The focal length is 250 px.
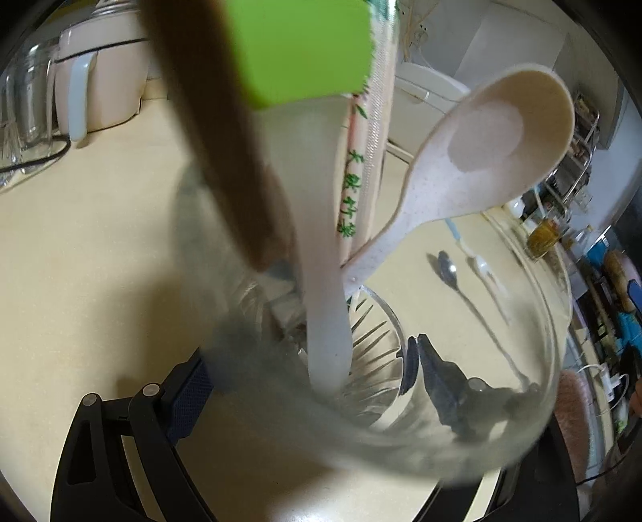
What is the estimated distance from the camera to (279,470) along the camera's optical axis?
8.8 cm

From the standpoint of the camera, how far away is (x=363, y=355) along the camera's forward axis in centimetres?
14.0

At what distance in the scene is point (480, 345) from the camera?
18.2 cm

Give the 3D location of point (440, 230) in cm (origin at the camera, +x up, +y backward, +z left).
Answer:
(5.4, -28.5, -16.3)

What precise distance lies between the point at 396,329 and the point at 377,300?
2.6cm

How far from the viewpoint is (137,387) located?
0.090m

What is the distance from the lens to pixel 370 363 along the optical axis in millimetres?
136

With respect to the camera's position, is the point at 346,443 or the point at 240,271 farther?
the point at 240,271

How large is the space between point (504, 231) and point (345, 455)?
0.568 meters

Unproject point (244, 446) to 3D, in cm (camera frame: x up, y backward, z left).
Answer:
(-8.2, -9.2, 3.3)

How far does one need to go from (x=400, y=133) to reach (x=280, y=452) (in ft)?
1.777

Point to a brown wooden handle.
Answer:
(225, 153)

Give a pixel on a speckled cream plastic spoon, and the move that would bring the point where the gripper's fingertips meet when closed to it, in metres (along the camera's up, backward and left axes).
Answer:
(473, 161), offset (0.069, 0.072, -0.049)

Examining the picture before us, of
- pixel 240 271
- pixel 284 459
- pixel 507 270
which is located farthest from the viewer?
pixel 507 270

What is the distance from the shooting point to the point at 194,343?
11.6cm

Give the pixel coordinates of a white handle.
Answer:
(323, 241)

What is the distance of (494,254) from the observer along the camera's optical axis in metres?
0.316

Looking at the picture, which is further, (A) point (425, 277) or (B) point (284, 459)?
(A) point (425, 277)

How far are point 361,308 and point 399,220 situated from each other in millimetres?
100

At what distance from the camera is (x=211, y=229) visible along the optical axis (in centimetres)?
16.8
